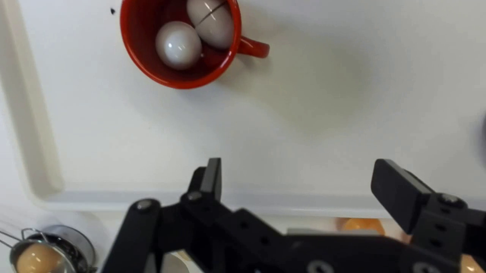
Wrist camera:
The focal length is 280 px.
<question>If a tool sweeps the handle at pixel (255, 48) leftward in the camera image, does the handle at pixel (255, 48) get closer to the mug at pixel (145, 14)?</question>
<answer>yes</answer>
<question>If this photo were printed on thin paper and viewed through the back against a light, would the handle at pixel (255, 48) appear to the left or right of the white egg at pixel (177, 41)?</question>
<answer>left</answer>
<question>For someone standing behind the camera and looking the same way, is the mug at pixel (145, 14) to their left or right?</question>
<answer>left</answer>
